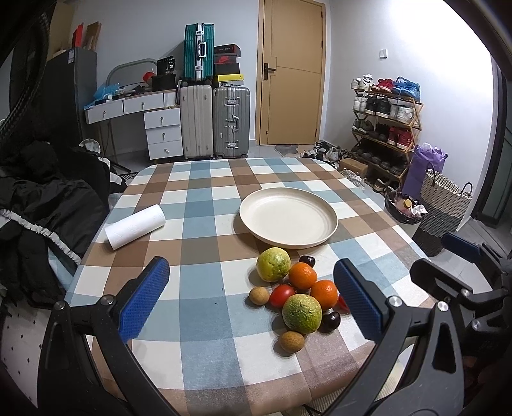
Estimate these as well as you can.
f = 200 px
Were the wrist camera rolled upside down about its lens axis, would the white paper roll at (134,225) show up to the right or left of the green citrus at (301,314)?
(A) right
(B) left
(A) right
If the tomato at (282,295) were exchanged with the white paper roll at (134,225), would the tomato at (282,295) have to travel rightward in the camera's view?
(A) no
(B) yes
(A) no
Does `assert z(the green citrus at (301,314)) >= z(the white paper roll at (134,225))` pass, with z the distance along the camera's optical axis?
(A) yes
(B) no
(B) no
